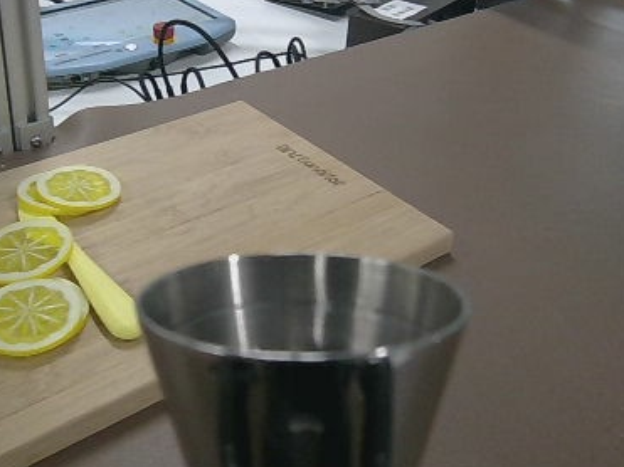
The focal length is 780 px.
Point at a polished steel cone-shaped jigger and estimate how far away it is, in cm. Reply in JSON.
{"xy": [303, 365], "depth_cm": 13.6}
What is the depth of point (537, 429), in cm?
39.8
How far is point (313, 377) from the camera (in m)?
0.135
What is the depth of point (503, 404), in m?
0.412
